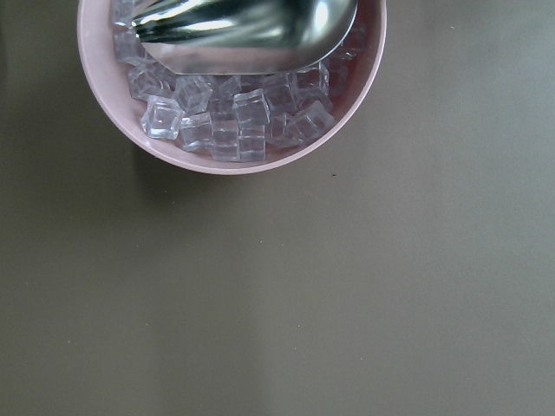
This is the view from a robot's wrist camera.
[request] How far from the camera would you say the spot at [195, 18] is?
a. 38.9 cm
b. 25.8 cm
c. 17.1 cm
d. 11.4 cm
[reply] b
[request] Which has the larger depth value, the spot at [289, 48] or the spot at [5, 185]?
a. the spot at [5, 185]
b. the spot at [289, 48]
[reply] a
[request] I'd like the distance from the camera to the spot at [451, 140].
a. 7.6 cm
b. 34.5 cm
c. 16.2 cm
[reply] b
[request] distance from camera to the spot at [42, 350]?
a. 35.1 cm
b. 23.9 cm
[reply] a
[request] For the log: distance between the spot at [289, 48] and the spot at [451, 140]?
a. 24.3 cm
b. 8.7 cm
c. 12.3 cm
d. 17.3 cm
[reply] d
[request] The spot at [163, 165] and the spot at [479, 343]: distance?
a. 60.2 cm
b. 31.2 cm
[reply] b
